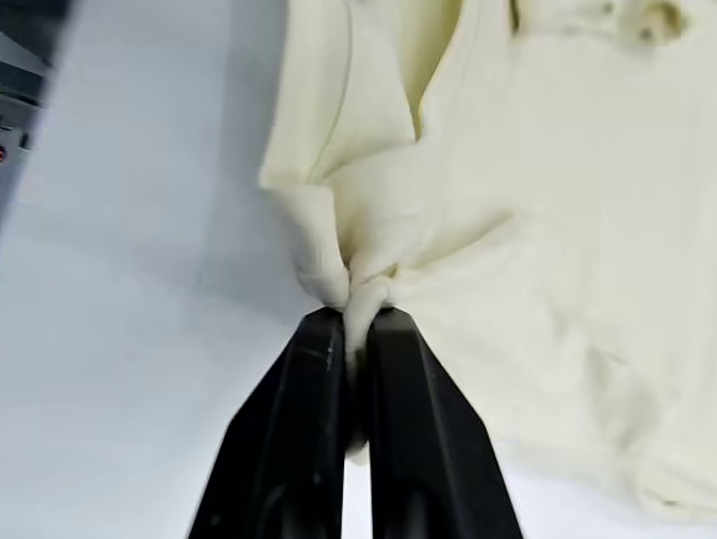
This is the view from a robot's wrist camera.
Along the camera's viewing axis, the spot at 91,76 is 116 mm out.
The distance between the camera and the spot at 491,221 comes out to 132 mm.
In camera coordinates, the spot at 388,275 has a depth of 98 mm.
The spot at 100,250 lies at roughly 113 mm from the camera.
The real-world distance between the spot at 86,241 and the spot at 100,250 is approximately 4 mm.
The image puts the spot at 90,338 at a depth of 111 mm.
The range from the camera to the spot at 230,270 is 118 mm.
